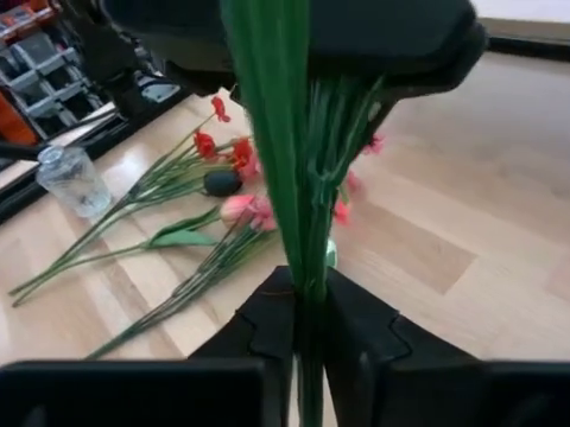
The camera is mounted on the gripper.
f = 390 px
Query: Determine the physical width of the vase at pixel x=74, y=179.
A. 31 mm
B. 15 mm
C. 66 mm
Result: C
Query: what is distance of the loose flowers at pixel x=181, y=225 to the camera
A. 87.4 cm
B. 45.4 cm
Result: B
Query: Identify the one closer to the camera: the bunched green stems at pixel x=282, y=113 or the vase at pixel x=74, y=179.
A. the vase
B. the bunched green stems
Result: B
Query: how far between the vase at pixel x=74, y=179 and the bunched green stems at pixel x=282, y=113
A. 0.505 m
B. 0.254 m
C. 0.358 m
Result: A
